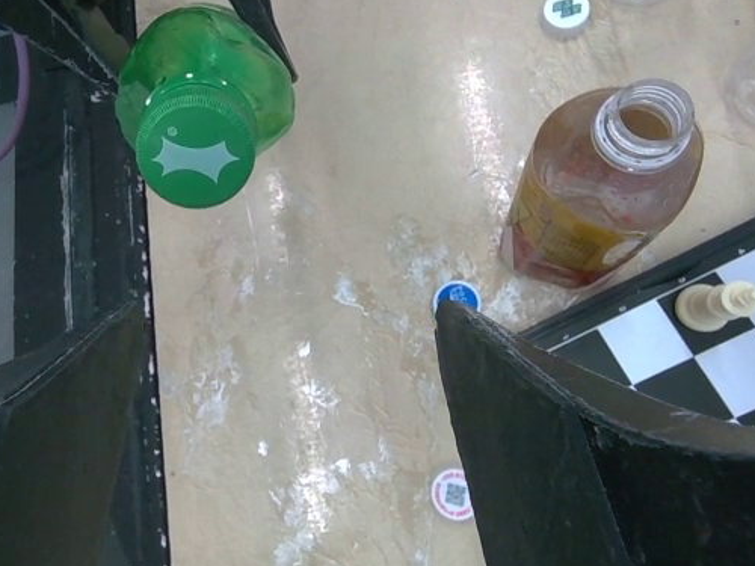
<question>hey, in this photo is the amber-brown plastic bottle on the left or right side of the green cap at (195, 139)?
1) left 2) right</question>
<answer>2)</answer>
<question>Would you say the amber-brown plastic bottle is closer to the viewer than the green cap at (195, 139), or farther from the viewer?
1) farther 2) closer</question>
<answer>1)</answer>
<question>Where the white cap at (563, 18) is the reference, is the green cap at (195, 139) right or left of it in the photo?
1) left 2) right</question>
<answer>1)</answer>
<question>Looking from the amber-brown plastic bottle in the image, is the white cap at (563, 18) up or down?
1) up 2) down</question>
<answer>1)</answer>
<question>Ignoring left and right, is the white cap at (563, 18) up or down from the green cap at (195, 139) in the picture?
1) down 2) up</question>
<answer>2)</answer>
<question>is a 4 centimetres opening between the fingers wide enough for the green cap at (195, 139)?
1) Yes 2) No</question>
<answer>1)</answer>
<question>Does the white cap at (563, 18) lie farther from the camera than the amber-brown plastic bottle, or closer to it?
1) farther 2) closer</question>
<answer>1)</answer>
